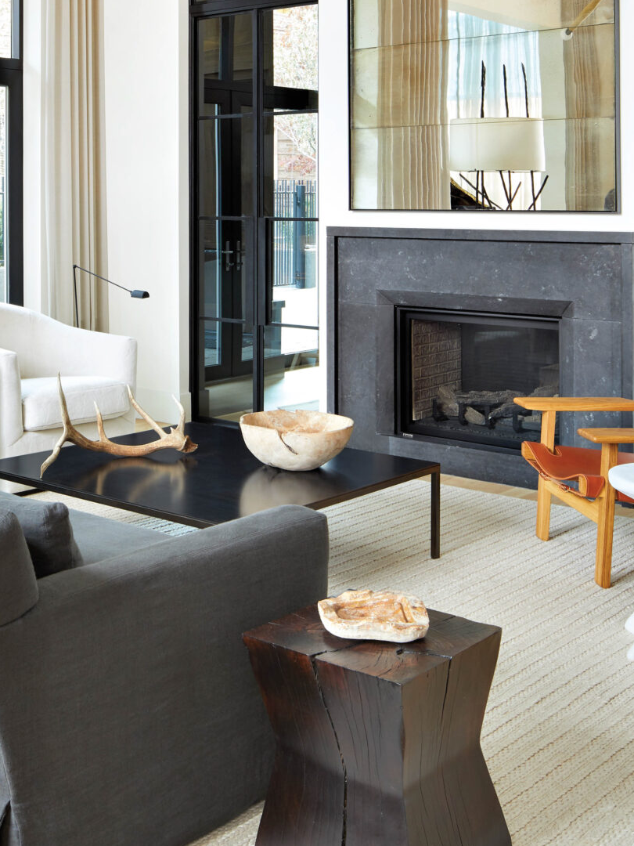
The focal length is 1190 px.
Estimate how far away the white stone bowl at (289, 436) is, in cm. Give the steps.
Edge pixels: (239, 427), (352, 432)
Real size ≈ 35.4 cm
Size in pixels = √((352 - 239)² + (432 - 427)²) = 113 px
Depth = focal length · real size / size in pixels = 1190 · 35.4 / 113 = 372.8 cm
